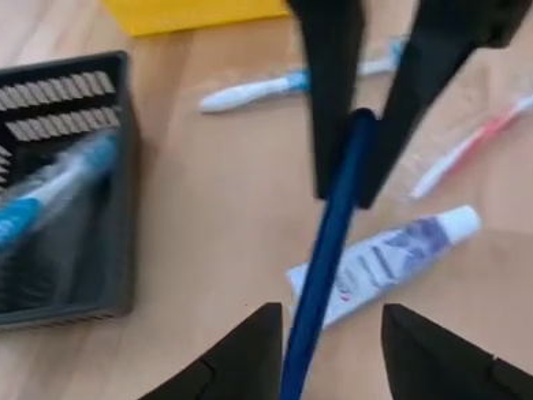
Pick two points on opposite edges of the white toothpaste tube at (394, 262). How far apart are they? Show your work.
Physical span ≈ 2.8 cm
Opposite edges: (379, 234), (406, 282)
Span in the image = √((406 − 379)² + (282 − 234)²) = 55 px
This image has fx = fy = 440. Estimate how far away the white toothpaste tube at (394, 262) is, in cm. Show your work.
Distance = focal length × physical span ÷ span in the image = 440 × 2.8 ÷ 55 = 22.4 cm
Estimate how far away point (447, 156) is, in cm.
25.2
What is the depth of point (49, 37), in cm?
34.3
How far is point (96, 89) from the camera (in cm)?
26.4
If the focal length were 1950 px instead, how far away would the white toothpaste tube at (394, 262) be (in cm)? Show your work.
Distance = focal length × physical span ÷ span in the image = 1950 × 2.8 ÷ 55 = 99.3 cm
